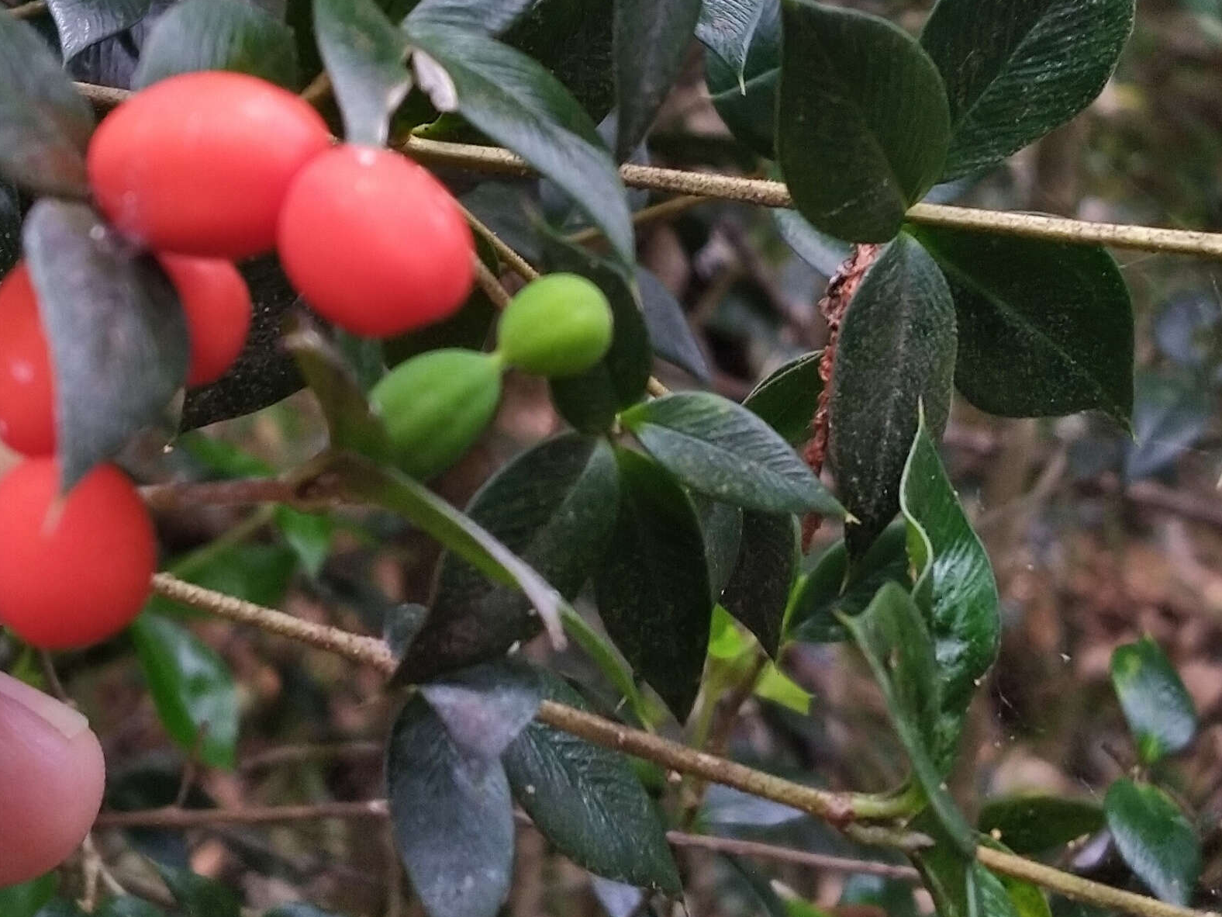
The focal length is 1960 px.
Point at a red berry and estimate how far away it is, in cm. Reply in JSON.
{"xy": [203, 160], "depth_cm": 10.6}
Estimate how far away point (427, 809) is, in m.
0.13
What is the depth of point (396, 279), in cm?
10.5
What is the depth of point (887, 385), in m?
0.16
